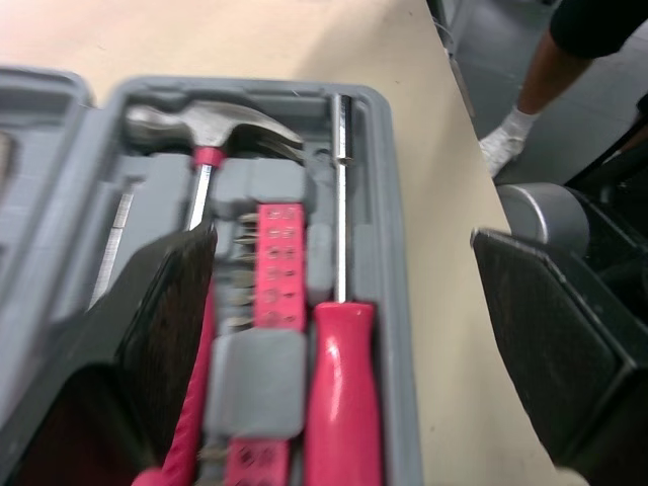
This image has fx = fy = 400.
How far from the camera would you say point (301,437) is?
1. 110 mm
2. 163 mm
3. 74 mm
1
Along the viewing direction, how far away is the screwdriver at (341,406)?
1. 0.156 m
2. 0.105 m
2
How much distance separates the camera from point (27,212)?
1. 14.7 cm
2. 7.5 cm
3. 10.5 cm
1
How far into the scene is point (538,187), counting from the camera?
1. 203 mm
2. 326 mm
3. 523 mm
2
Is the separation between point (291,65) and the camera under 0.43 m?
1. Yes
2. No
1
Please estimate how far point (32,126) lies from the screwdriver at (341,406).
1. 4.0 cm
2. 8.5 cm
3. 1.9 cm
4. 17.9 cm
4
